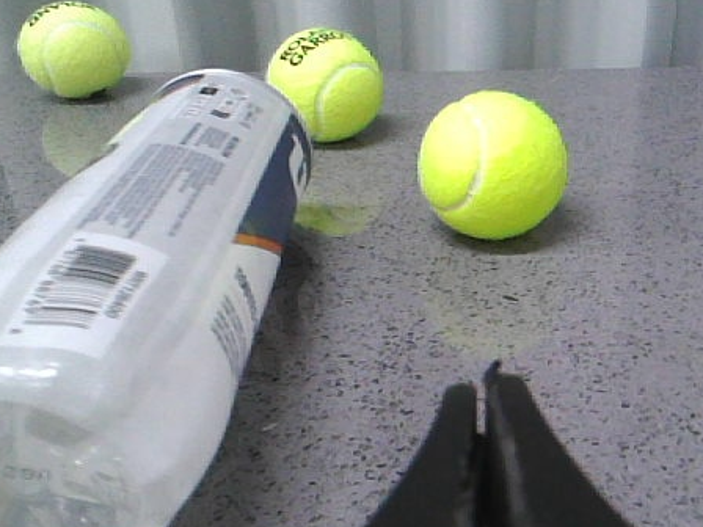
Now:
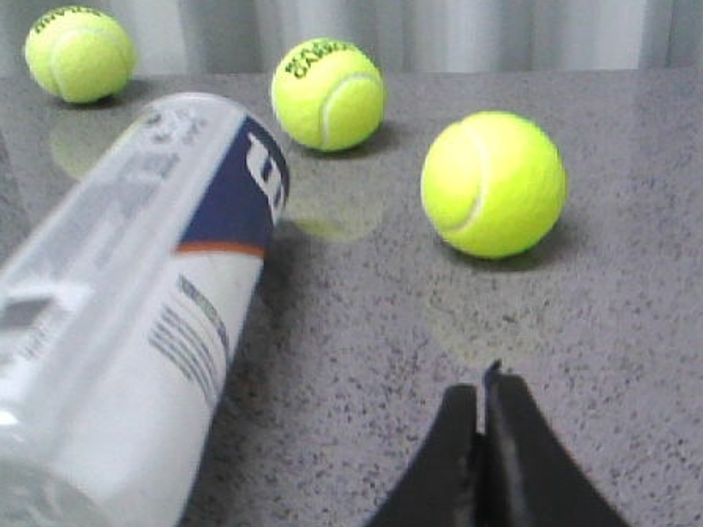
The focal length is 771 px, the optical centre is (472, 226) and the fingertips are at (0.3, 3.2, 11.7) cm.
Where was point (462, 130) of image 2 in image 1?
[461, 107]
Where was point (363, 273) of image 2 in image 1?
[358, 254]
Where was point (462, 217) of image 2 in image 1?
[460, 195]
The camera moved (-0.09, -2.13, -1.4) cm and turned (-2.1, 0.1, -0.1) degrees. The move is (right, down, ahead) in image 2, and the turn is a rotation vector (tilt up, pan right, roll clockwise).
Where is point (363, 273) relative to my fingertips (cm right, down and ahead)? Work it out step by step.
In image 1: (358, 254)
Lens distortion: small
With the camera's turn undone = (358, 254) rotated by (2.1, -0.1, 0.1) degrees = (357, 226)
Shift in y = 226 - 273 = -47 px
Pixels from centre = 226 - 226 = 0 px
Depth = (focal length · move down - pixels from centre · move ahead) / shift = (771 · (-2.13) - 0 · (-1.4)) / (-47) = (-1642.23 - 0) / (-47) = -1642.23 / (-47) = 34.9 cm
Right of the camera = (x - centre x) · depth / focal length = (363 - 472) · 34.9 / 771 = -4.9 cm
Down from the camera = (y - centre y) · depth / focal length = (273 - 226) · 34.9 / 771 = 2.1 cm
Offset = (right, down, depth) - fingertips = (-4.9, 2.1, 34.9) - (0.3, 3.2, 11.7) = (-5.2, -1.1, 23.2) cm
Between the fingers? no
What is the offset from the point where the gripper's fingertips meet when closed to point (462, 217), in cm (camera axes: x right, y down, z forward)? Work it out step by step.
In image 1: (460, 195)
Lens distortion: small
With the camera's turn undone = (460, 195) rotated by (2.1, -0.1, 0.1) degrees = (459, 167)
Shift in y = 167 - 217 = -50 px
Pixels from centre = 167 - 226 = -59 px
Depth = (focal length · move down - pixels from centre · move ahead) / shift = (771 · (-2.13) - (-59) · (-1.4)) / (-50) = (-1642.23 - 82.6) / (-50) = -1724.83 / (-50) = 34.5 cm
Right of the camera = (x - centre x) · depth / focal length = (462 - 472) · 34.5 / 771 = -0.4 cm
Down from the camera = (y - centre y) · depth / focal length = (217 - 226) · 34.5 / 771 = -0.4 cm
Offset = (right, down, depth) - fingertips = (-0.4, -0.4, 34.5) - (0.3, 3.2, 11.7) = (-0.7, -3.6, 22.8) cm
Between the fingers? no
